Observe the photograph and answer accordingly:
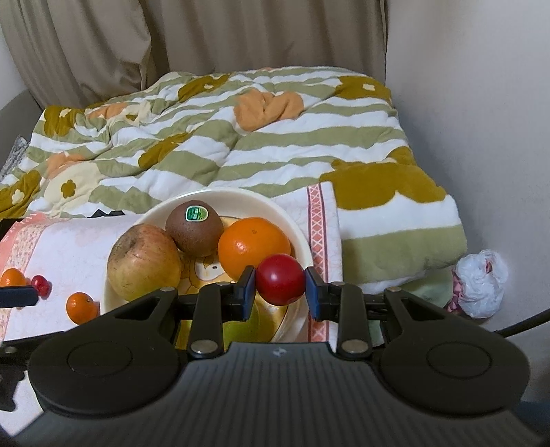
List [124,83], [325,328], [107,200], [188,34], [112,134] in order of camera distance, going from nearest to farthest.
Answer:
[325,328] < [107,200] < [112,134] < [188,34] < [124,83]

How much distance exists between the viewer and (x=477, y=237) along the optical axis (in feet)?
1.70

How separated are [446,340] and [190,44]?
1403 mm

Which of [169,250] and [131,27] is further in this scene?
[131,27]

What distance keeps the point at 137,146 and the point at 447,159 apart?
96.9 cm

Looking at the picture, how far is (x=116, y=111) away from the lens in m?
0.89

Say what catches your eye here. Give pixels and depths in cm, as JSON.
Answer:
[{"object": "small red fruit", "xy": [280, 284], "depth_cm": 12.6}, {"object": "apple", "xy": [143, 261], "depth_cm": 17.6}, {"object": "crumpled plastic bag", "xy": [481, 282], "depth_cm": 41.9}, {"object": "kiwi", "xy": [194, 229], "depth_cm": 22.1}, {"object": "white bowl", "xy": [151, 213], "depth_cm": 25.1}, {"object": "striped flowered blanket", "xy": [241, 144], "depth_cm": 69.1}]

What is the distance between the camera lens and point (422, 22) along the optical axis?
55.9cm

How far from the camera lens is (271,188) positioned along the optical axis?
19.36 inches

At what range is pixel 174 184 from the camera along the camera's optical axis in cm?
56.0

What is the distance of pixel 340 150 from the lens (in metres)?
0.60

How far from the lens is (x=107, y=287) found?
0.20 meters

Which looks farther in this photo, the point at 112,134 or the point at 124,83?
the point at 124,83

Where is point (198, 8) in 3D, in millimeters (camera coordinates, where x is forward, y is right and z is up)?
(894, -378, 967)

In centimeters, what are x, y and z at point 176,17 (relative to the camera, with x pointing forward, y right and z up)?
(89.2, -48.6, 92.7)

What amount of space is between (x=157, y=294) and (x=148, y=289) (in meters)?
0.11

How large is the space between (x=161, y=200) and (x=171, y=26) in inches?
38.57

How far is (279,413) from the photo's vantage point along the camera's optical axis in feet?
0.12
